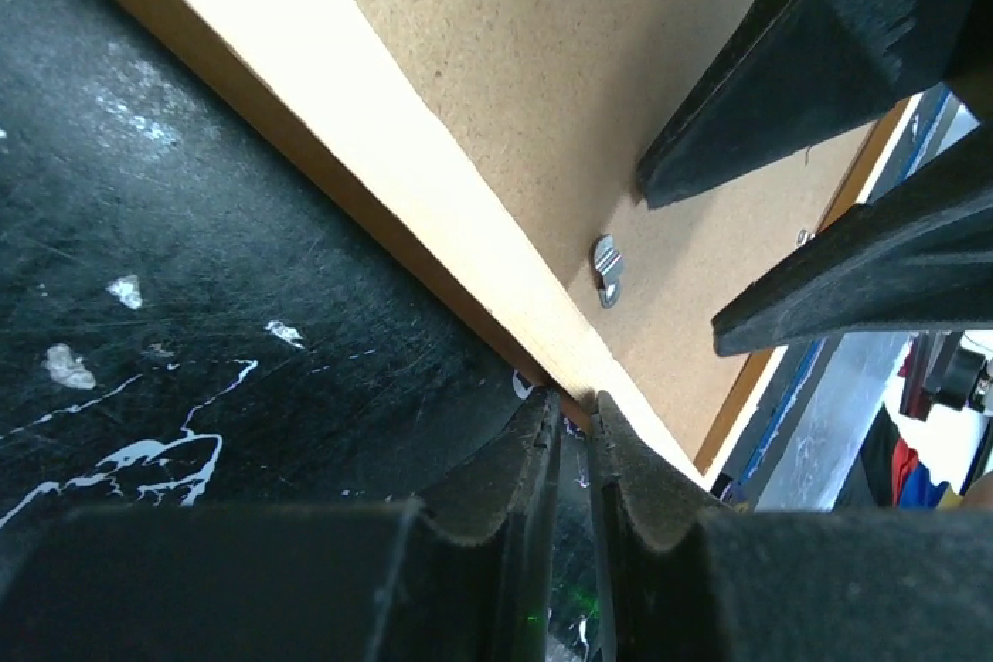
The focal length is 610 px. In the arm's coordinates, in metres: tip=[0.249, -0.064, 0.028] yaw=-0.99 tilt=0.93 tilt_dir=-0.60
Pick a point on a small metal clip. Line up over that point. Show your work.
Small metal clip: pixel (605, 257)
Where the gripper would land: (569, 400)
Error right in the picture ≈ 0.017 m
Error up in the picture ≈ 0.031 m
Picture right, in the arm's axes = (cos(yaw), sin(yaw)) = (cos(-0.99), sin(-0.99)) = (0.549, -0.836)
Picture up, in the arm's axes = (-sin(yaw), cos(yaw)) = (0.836, 0.549)
Move = error right × picture right + error up × picture up = 0.017 × (0.549, -0.836) + 0.031 × (0.836, 0.549) = (0.035, 0.003) m
New position = tip + move = (0.249, -0.064) + (0.035, 0.003) = (0.284, -0.061) m
Distance to move = √(0.035² + 0.003²) = 0.035 m
Lined up before moving (within 0.02 m)? 0.035 ≥ 0.02, so no
